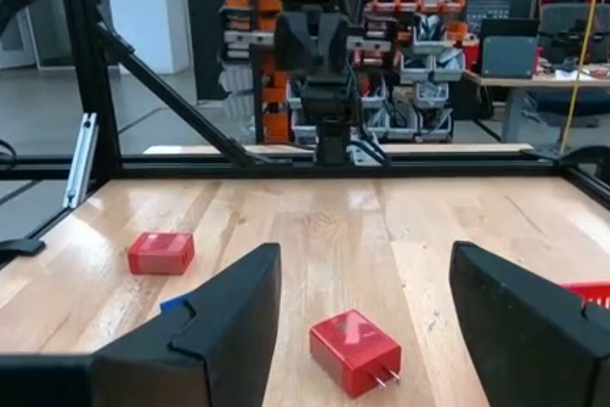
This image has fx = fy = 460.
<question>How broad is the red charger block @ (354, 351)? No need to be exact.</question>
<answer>6 centimetres.</answer>
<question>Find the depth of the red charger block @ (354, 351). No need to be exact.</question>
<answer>33 centimetres.</answer>
